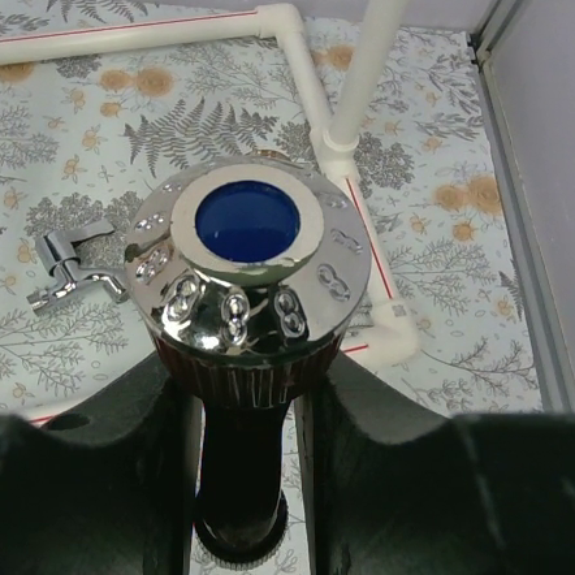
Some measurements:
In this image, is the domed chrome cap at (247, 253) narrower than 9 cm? Yes
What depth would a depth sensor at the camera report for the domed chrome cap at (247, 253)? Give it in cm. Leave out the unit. 7.5
